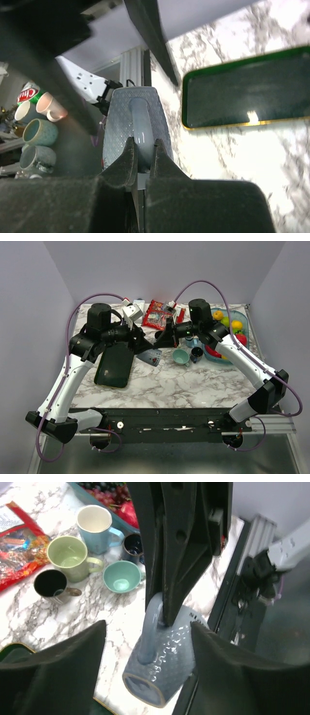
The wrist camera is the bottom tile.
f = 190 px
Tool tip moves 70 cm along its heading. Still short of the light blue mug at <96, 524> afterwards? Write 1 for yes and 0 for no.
0
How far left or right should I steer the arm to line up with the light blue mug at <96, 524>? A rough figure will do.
That's 15 cm to the left.
